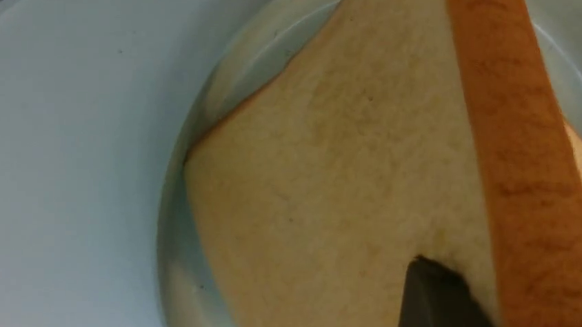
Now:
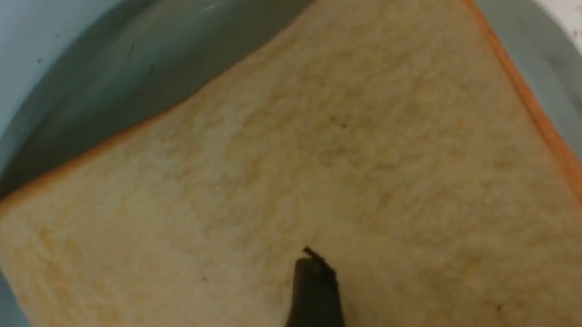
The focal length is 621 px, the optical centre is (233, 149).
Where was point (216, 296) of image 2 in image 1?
[267, 216]
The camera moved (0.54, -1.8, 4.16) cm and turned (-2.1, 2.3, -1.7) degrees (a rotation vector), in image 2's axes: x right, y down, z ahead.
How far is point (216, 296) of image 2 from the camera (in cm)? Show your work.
Same point in image 1: (267, 216)
Lens distortion: small
With the camera's turn undone = (267, 216) rotated by (2.1, -2.3, 1.7) degrees = (240, 194)
Parallax in y = 194 - 296 = -102 px
Pixels from centre = 194 - 149 = 45 px
Depth = (focal length · move down - pixels from centre · move ahead) / parallax = (621 · (-1.8) - 45 · 4.16) / (-102) = (-1117.8 - 187.2) / (-102) = -1305 / (-102) = 12.8 cm
